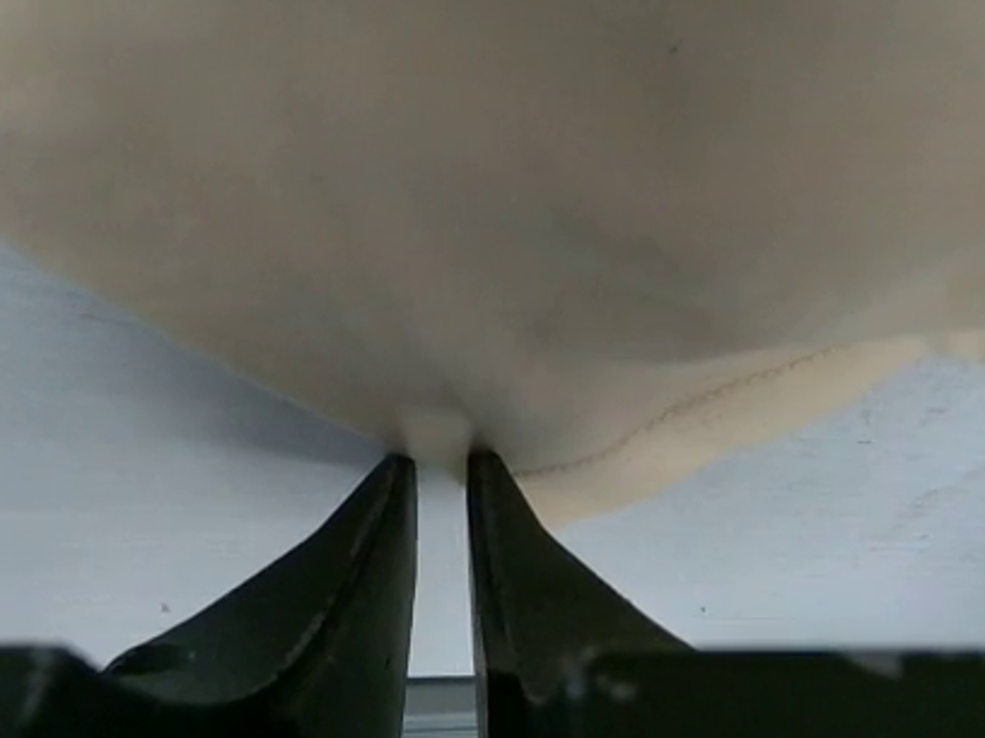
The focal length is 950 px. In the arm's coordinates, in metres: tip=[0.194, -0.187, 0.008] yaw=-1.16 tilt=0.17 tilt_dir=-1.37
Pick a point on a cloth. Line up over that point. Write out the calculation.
Cloth: pixel (580, 119)
Spot straight below the gripper: (443, 467)
Error right in the image ≈ 0.015 m
Error up in the image ≈ 0.069 m
Image right, in the arm's axes = (cos(yaw), sin(yaw)) = (cos(-1.16), sin(-1.16)) = (0.399, -0.917)
Image up, in the arm's axes = (-sin(yaw), cos(yaw)) = (0.917, 0.399)
Move = error right * image right + error up * image up = 0.015 * (0.399, -0.917) + 0.069 * (0.917, 0.399) = (0.069, 0.014) m
Goal = tip + move = (0.194, -0.187) + (0.069, 0.014) = (0.263, -0.173) m
Distance to move = sqrt(0.069^2 + 0.014^2) = 0.070 m
Lined up before moving (within 0.02 m)? 0.070 >= 0.02, so no
